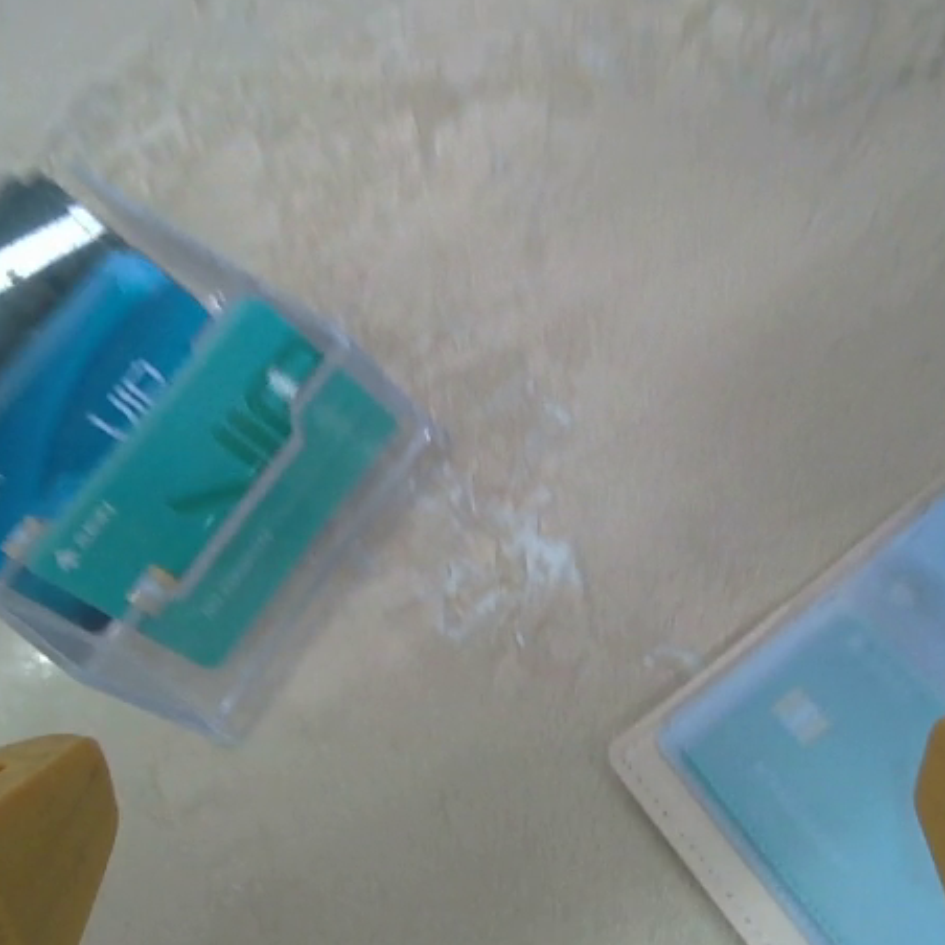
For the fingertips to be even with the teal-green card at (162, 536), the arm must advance one hundred seven millimetres.
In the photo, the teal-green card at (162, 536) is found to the left of the gripper.
